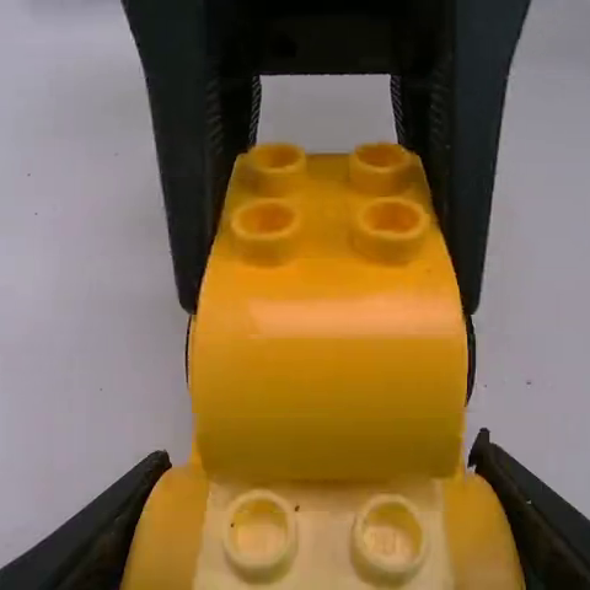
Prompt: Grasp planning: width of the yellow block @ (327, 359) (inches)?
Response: I'd say 1.4in.

